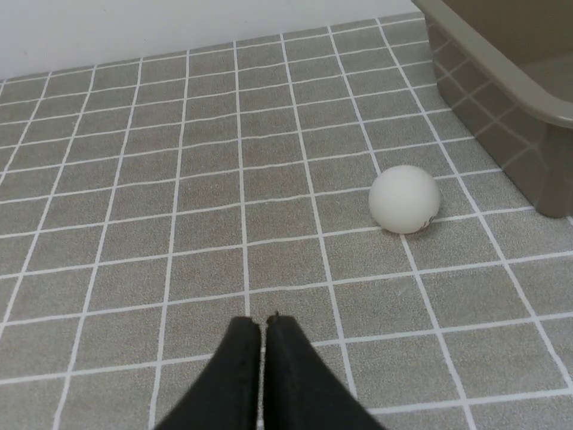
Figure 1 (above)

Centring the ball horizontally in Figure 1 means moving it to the left.
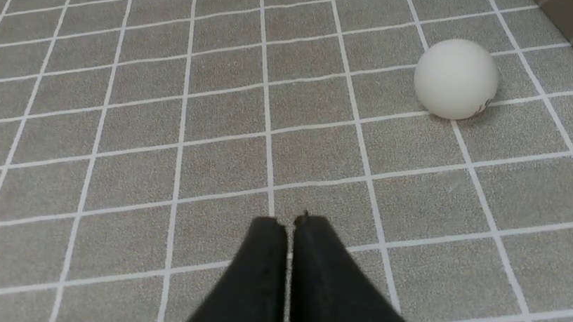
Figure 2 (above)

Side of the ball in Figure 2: right.
